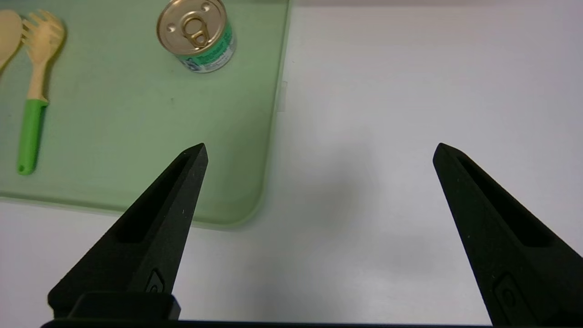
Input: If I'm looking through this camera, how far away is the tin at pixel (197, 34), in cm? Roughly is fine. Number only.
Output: 26
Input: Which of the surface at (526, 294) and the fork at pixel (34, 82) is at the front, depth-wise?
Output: surface at (526, 294)
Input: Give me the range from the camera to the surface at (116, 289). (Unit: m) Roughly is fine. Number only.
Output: 0.07
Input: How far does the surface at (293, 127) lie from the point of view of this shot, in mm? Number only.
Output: 274
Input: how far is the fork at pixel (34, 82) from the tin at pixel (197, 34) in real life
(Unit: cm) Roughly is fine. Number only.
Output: 18
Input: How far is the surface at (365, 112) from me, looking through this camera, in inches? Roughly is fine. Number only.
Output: 11
